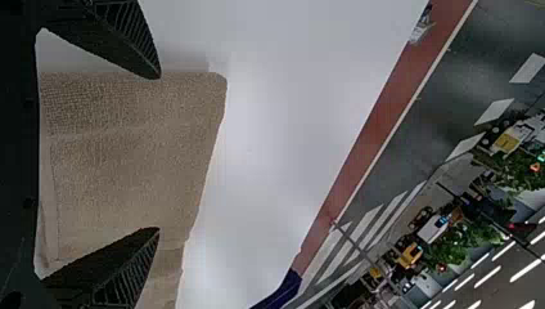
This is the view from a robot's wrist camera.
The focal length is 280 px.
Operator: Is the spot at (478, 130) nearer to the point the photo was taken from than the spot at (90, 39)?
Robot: Nope
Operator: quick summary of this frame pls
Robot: Two dark ribbed gripper fingers reach over a beige cloth on a white surface, with a street scene of road markings, vehicles and greenery off to the right.
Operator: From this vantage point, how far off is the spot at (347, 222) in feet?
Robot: The depth is 13.3 ft.
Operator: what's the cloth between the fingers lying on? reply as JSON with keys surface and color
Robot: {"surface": "smooth flat surface", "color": "white"}
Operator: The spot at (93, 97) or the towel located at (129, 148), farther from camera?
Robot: That's the towel located at (129, 148).
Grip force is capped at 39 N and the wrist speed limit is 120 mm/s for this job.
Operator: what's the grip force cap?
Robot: The grip force cap is 39 N.
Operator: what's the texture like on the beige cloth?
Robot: It has a fine, nubby, terry-like texture.
